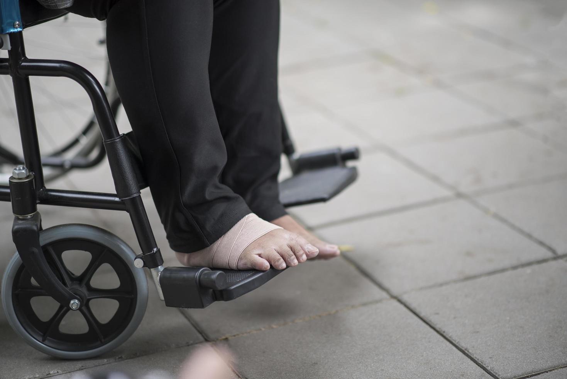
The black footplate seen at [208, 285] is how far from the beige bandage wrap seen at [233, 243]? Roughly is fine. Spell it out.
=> Ten centimetres.
